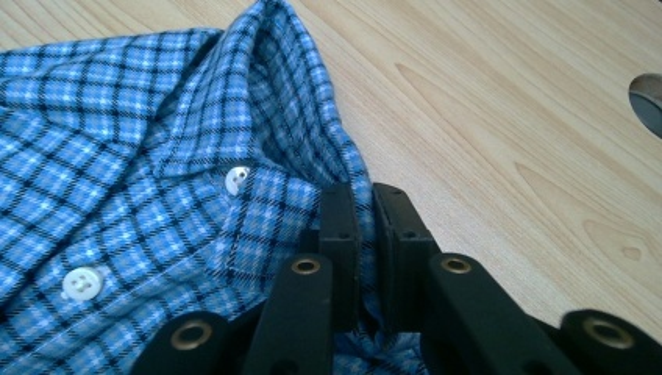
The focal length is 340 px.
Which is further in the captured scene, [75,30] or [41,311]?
[75,30]

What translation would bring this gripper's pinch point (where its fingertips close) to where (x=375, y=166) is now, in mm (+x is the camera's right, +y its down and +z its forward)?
(11, -16, 38)

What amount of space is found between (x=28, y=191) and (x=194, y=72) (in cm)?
6.3

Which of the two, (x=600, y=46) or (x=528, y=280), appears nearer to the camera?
(x=528, y=280)

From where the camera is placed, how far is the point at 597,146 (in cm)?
17.2

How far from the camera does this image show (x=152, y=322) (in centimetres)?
8.8

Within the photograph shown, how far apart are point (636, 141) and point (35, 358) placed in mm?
259

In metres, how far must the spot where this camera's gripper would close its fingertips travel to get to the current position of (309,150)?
0.03

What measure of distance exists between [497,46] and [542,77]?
0.03 metres

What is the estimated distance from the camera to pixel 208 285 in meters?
0.09

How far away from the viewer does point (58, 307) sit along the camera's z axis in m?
0.09

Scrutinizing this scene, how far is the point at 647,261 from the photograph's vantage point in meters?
0.15

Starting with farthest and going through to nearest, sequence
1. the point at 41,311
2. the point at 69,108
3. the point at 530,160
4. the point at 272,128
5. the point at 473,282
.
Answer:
the point at 530,160 > the point at 272,128 > the point at 69,108 > the point at 41,311 > the point at 473,282

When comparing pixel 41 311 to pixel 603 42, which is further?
pixel 603 42

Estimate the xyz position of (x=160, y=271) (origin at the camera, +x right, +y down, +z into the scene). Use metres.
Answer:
(-0.045, 0.022, 0.090)

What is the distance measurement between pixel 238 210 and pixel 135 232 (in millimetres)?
29

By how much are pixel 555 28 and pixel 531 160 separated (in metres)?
0.10

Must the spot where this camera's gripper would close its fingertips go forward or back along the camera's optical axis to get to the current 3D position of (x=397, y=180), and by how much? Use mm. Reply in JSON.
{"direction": "forward", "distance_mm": 37}

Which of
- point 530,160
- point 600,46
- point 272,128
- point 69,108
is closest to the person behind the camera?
point 69,108

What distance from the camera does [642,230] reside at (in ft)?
0.52

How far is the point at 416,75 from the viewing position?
17.3 centimetres

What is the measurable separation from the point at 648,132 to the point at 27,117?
0.28 metres

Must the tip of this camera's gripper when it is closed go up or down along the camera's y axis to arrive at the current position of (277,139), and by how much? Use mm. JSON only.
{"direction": "up", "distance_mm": 25}

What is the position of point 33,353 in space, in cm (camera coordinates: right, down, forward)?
(-7.2, 4.1, 8.2)

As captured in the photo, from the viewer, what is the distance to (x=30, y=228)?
3.53 inches

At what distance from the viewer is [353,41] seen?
176mm

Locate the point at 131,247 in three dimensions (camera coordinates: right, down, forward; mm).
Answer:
(-54, 16, 91)
